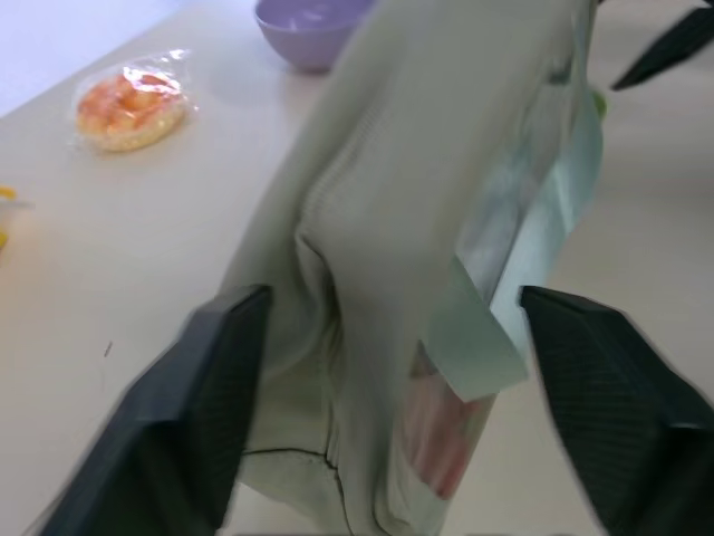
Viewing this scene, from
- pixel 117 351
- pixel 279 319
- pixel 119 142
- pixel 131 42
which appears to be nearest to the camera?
pixel 279 319

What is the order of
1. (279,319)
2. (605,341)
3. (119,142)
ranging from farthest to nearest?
(119,142) → (279,319) → (605,341)

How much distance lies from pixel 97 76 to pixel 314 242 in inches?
18.12

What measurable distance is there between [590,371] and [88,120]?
1.495ft

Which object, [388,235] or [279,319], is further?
[279,319]

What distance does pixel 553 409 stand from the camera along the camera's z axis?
88 millimetres

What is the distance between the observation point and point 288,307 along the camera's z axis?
0.332ft

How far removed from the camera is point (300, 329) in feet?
0.338

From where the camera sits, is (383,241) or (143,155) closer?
(383,241)

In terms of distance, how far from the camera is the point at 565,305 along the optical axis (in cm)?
8.5

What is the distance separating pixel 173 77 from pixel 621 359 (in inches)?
18.99

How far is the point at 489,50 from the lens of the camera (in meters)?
0.094

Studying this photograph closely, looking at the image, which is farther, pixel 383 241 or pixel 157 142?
pixel 157 142

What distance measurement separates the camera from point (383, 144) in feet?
0.279

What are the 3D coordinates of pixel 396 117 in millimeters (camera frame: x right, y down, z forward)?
(8, -30, 86)

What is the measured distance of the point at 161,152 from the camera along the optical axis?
398mm

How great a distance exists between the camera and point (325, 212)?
0.085 meters

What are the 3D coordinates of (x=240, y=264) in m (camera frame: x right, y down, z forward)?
(-0.027, -0.001, 0.103)

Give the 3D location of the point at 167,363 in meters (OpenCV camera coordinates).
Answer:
(-0.029, 0.014, 0.068)

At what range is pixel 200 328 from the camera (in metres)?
0.074

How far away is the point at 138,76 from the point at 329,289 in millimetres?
422

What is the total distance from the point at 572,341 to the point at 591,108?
0.502 ft
